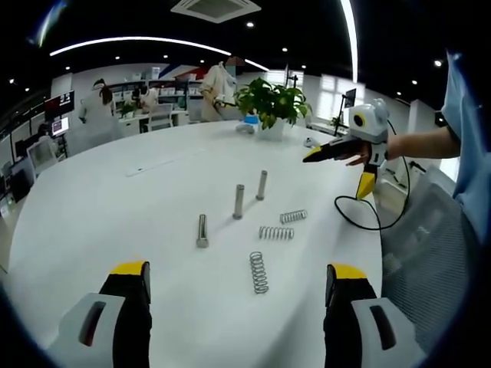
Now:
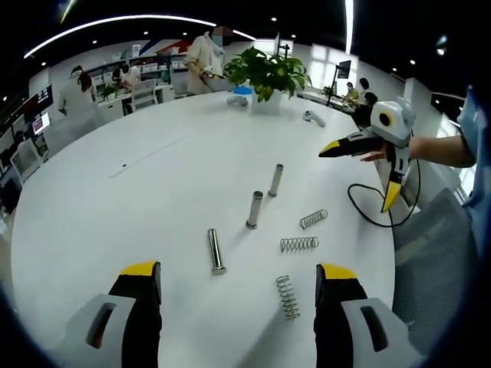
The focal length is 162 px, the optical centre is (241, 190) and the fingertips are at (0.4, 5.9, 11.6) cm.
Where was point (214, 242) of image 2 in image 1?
[203, 223]
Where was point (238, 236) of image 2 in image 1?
[224, 223]
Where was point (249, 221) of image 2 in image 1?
[235, 213]
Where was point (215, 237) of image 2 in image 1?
[205, 220]
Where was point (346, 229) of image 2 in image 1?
[326, 229]
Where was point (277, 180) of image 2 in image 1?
[263, 184]
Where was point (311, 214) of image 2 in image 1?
[292, 212]
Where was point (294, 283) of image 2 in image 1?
[267, 263]
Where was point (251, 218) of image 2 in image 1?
[236, 209]
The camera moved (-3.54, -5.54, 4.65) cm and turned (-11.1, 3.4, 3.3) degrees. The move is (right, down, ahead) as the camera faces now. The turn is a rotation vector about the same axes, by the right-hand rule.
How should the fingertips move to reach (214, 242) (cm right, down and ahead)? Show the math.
Same point in image 1: (203, 223)
Lens distortion: small
With the camera's turn undone = (203, 223) rotated by (11.1, -3.4, -3.3) degrees = (195, 194)
Disparity in y = 194 − 242 = -48 px
Pixels from centre = 194 − 190 = 4 px
Depth = (focal length × move down − pixels from centre × move ahead) / disparity = (162 × (-5.54) − 4 × 4.65) / (-48) = (-897.48 − 18.6) / (-48) = -916.08 / (-48) = 19.1 cm
Right of the camera ≈ -3.3 cm
Down from the camera ≈ 6.5 cm
Offset = (right, down, depth) − fingertips = (-3.3, 6.5, 19.1) − (0.4, 5.9, 11.6) = (-3.7, 0.6, 7.5) cm
Between the fingers? no
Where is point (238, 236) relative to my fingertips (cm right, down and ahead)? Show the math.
Same point in image 1: (224, 223)
Lens distortion: small
With the camera's turn undone = (224, 223) rotated by (11.1, -3.4, -3.3) degrees = (216, 192)
Disparity in y = 192 − 236 = -44 px
Pixels from centre = 192 − 190 = 2 px
Depth = (focal length × move down − pixels from centre × move ahead) / disparity = (162 × (-5.54) − 2 × 4.65) / (-44) = (-897.48 − 9.3) / (-44) = -906.78 / (-44) = 20.6 cm
Right of the camera ≈ -0.4 cm
Down from the camera ≈ 6.0 cm
Offset = (right, down, depth) − fingertips = (-0.4, 6.0, 20.6) − (0.4, 5.9, 11.6) = (-0.8, 0.1, 9.0) cm
Between the fingers? no
